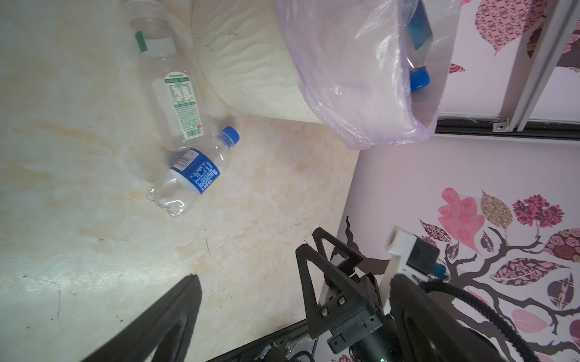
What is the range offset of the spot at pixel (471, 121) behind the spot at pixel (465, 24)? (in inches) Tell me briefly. Just about 9.9 inches.
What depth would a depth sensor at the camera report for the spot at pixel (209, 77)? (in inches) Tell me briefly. Roughly 12.7 inches from the viewpoint.
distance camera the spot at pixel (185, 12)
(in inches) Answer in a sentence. That's 11.6 inches.
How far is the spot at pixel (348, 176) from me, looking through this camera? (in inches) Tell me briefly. Approximately 30.1 inches.
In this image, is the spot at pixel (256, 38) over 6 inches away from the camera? yes
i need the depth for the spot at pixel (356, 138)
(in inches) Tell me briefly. Close to 8.6 inches.
